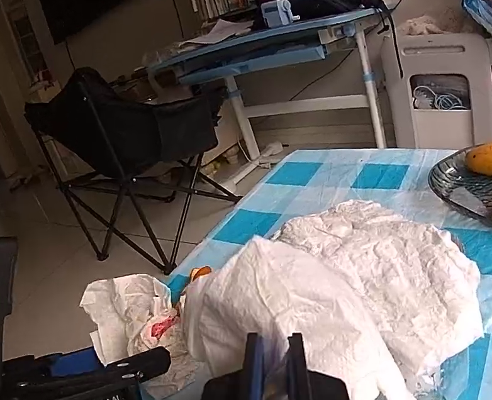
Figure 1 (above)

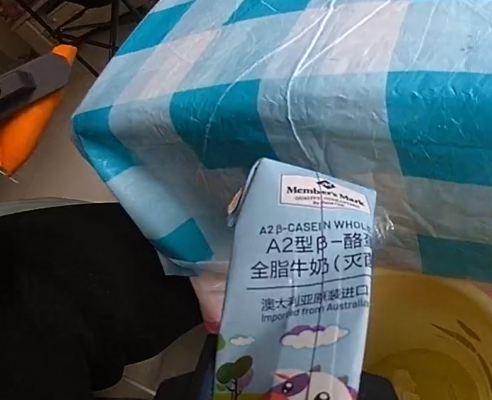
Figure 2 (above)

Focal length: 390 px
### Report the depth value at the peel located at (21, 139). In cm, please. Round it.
14

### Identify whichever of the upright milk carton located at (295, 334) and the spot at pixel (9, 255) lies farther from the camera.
spot at pixel (9, 255)

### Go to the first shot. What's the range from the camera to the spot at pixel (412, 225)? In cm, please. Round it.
22

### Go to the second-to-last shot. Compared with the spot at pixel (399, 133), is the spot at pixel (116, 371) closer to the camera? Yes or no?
yes

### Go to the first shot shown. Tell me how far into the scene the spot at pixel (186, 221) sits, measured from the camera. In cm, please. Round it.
142

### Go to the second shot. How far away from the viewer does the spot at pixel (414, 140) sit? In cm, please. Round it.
13

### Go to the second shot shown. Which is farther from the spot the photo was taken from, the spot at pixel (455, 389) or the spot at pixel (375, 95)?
spot at pixel (455, 389)

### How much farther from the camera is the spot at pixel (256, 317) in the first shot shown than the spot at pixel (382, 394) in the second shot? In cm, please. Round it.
5

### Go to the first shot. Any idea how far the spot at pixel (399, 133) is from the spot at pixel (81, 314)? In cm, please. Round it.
119

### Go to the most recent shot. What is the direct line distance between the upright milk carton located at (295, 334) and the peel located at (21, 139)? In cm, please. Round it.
13

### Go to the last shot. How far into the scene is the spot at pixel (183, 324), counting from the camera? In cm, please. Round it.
35

